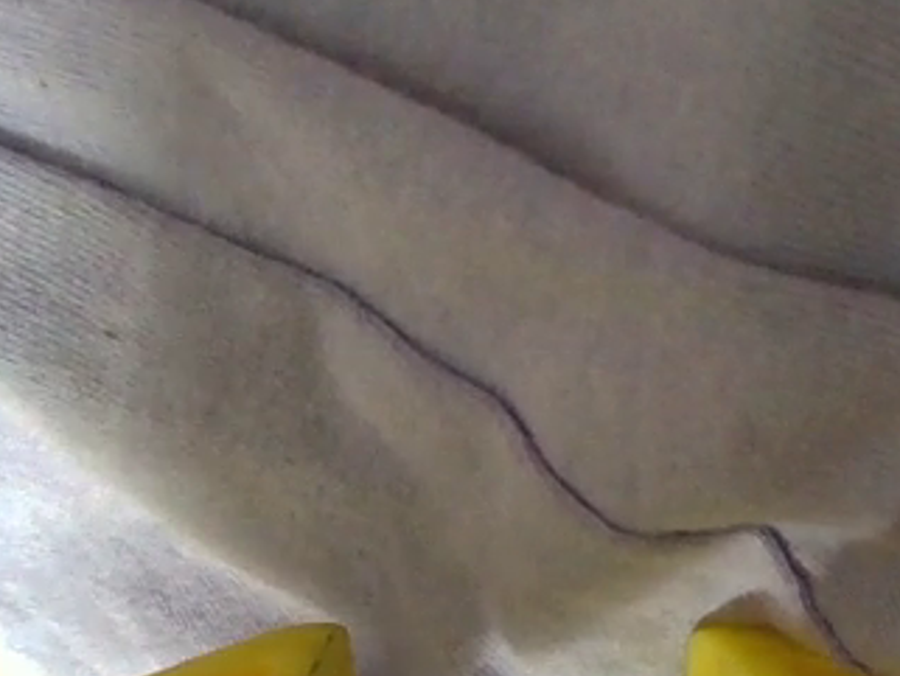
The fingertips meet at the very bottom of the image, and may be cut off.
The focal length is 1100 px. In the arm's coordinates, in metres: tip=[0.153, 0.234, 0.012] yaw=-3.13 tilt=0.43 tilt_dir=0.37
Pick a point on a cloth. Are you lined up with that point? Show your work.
Cloth: pixel (609, 113)
Where the gripper would land: (540, 668)
Error right in the picture ≈ 0.004 m
Error up in the picture ≈ 0.051 m
Picture right, in the arm's axes = (cos(yaw), sin(yaw)) = (cos(-3.13), sin(-3.13)) = (-1.000, -0.012)
Picture up, in the arm's axes = (-sin(yaw), cos(yaw)) = (0.012, -1.000)
Move = error right × picture right + error up × picture up = 0.004 × (-1.000, -0.012) + 0.051 × (0.012, -1.000) = (-0.003, -0.051) m
Target = tip + move = (0.153, 0.234) + (-0.003, -0.051) = (0.150, 0.183) m
Length of the move = √((-0.003)² + (-0.051)²) = 0.051 m
Lined up (within 0.02 m)? 0.051 ≥ 0.02, so no
